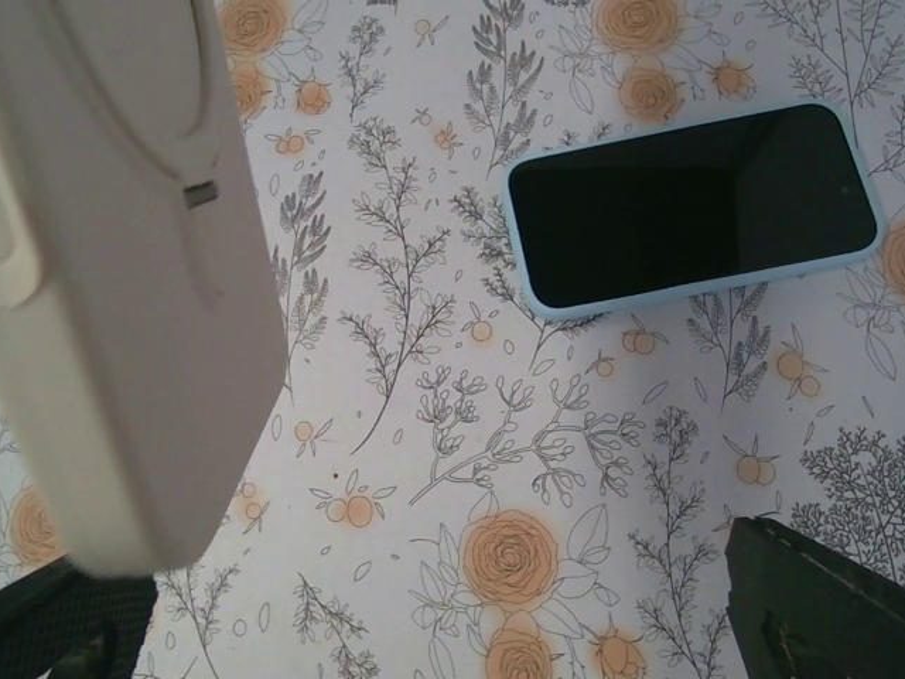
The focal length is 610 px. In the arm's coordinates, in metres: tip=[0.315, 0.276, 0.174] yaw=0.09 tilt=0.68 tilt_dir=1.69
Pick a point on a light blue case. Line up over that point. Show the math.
Light blue case: pixel (842, 260)
Going straight down, the gripper lands at: (459, 517)
Offset right in the image ≈ 0.160 m
Offset up in the image ≈ 0.104 m
Image right, in the arm's axes = (cos(yaw), sin(yaw)) = (cos(0.09), sin(0.09)) = (0.996, 0.090)
Image up, in the arm's axes = (-sin(yaw), cos(yaw)) = (-0.090, 0.996)
Move = offset right × image right + offset up × image up = 0.160 × (0.996, 0.090) + 0.104 × (-0.090, 0.996) = (0.150, 0.118) m
New position = tip + move = (0.315, 0.276) + (0.150, 0.118) = (0.465, 0.394) m
Distance to move = √(0.150² + 0.118²) = 0.191 m
Lined up to begin with (within 0.02 m)? 0.191 ≥ 0.02, so no
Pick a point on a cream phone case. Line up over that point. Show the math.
Cream phone case: pixel (51, 102)
Going straight down, the gripper lands at: (459, 517)
Offset right in the image ≈ -0.036 m
Offset up in the image ≈ 0.047 m
Image right, in the arm's axes = (cos(yaw), sin(yaw)) = (cos(0.09), sin(0.09)) = (0.996, 0.090)
Image up, in the arm's axes = (-sin(yaw), cos(yaw)) = (-0.090, 0.996)
Move = offset right × image right + offset up × image up = -0.036 × (0.996, 0.090) + 0.047 × (-0.090, 0.996) = (-0.040, 0.044) m
New position = tip + move = (0.315, 0.276) + (-0.040, 0.044) = (0.275, 0.320) m
Distance to move = √((-0.040)² + 0.044²) = 0.059 m
Lined up to begin with (within 0.02 m)? 0.059 ≥ 0.02, so no
